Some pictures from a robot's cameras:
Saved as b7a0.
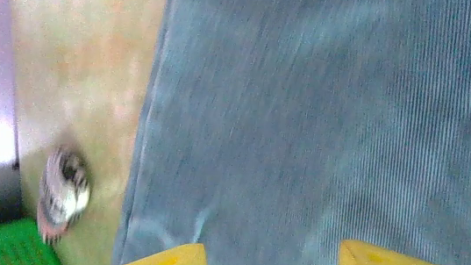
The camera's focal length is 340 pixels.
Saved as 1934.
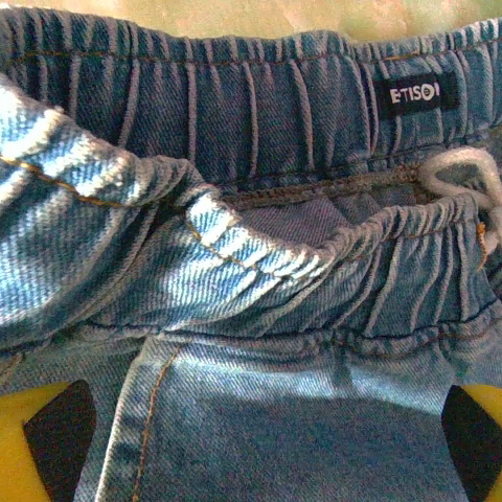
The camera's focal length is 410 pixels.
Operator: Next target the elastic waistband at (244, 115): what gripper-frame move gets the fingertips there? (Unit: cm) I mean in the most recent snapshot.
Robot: 0.9 cm to the left, then 4.6 cm up, then 6.9 cm forward.
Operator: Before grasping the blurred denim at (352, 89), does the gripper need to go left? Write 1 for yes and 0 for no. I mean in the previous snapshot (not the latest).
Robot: 0
